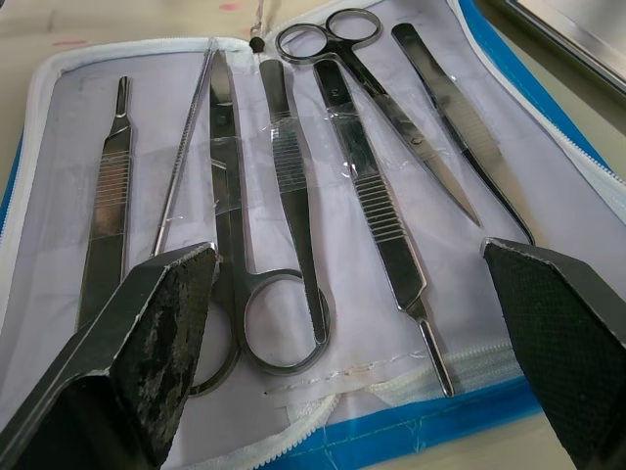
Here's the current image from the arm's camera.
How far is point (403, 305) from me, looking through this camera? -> 95 mm
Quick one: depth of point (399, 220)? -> 108 mm
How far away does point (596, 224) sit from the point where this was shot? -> 100 mm
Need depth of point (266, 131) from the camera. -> 134 mm
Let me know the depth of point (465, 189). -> 113 mm
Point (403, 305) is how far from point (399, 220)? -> 25 mm
